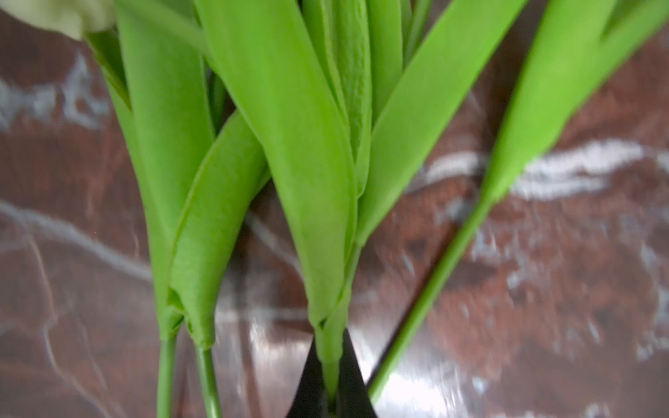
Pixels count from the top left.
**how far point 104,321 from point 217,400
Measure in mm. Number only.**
57

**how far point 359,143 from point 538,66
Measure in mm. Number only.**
66

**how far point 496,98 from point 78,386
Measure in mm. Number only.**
209

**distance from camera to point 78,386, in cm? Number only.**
10.3

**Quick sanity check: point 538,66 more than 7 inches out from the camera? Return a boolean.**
False

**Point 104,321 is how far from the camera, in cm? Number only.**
9.9

